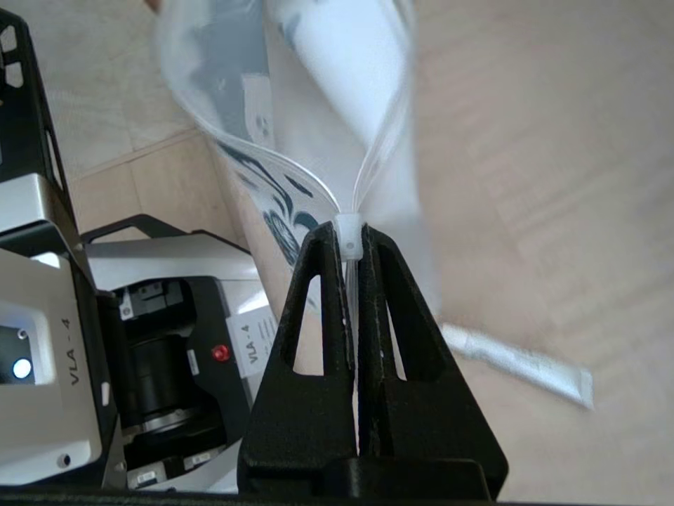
Looking at this photo, what's the depth of the spot at pixel x=651, y=53?
Answer:
0.264 metres
Kindly provide the distance between the spot at pixel x=198, y=166 and the spot at pixel x=651, y=53.
Answer:
1.014 metres
Distance between the spot at pixel x=156, y=280 and the spot at pixel x=126, y=120 please
Answer:
0.596 metres
Need depth of the spot at pixel x=95, y=132 from the camera.
Answer:
1.170 metres
I want the one farther from the camera, the spot at pixel x=198, y=166 or the spot at pixel x=585, y=361.
Answer:
The spot at pixel x=198, y=166
